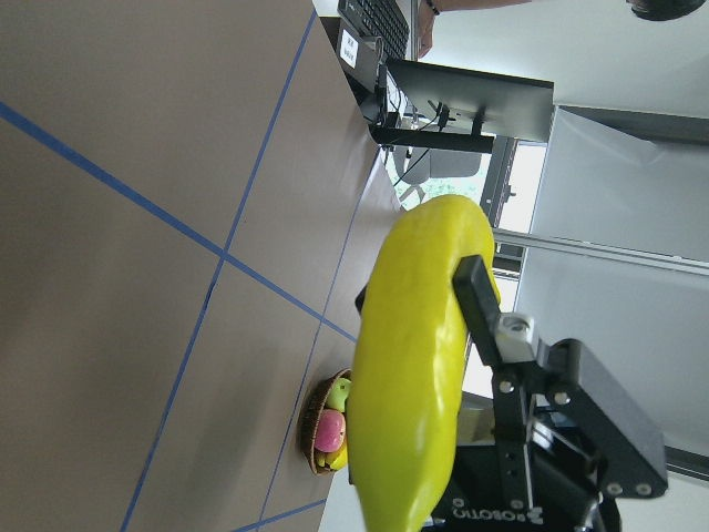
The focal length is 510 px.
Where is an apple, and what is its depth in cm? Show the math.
Pixel: (330, 426)
Edges: (325, 452), (336, 410)
Span in the image = √((336 - 325)² + (452 - 410)²) = 43 px
True span ≈ 8.5 cm
Distance = focal length · true span / span in the image = 510 · 8.5 / 43 = 100.8 cm
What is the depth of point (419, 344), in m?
0.176
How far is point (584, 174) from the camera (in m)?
2.801
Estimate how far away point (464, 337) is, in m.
0.191
